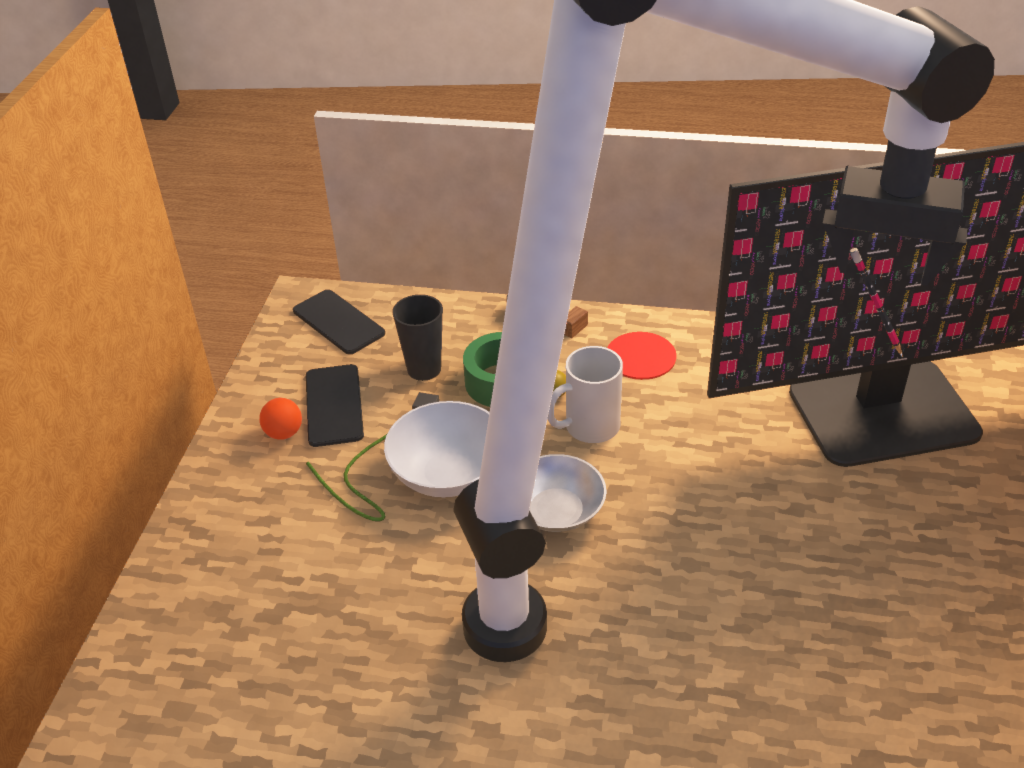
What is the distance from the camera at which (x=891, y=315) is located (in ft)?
4.790

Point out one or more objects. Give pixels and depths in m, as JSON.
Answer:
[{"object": "cup", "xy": [420, 334], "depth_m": 1.598}]

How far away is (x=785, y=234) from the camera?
4.390 feet

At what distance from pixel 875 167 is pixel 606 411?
0.457 metres

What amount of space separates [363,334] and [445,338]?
0.123m

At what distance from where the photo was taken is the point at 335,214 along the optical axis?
6.962ft

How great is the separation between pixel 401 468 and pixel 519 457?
1.366 feet

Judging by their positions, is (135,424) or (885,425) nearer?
(885,425)

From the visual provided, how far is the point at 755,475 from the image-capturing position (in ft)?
4.954

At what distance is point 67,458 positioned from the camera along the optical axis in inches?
63.40

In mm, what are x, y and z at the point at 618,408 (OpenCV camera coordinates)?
(141, 33, 1545)

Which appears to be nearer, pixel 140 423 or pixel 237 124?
pixel 140 423

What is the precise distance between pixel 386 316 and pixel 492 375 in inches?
10.27

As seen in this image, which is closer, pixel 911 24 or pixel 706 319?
pixel 911 24

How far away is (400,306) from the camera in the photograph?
1630 mm

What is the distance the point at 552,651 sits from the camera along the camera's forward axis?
51.98 inches

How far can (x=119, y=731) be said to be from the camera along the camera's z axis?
1263 mm

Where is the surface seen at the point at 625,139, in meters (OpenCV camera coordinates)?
(0.187, -0.402, 1.914)
